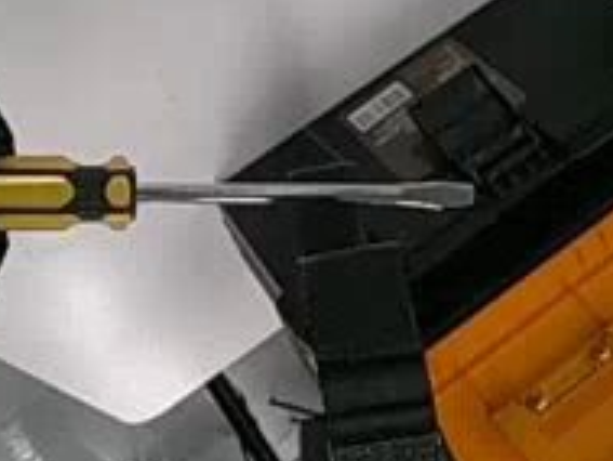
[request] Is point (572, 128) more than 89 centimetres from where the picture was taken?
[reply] no
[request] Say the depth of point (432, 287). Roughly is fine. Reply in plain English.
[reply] That's 64 centimetres.
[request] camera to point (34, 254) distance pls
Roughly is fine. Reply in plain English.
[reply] Around 45 centimetres.
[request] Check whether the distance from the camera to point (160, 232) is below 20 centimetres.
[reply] no
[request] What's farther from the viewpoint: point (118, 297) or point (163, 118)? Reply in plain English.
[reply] I'd go with point (118, 297).
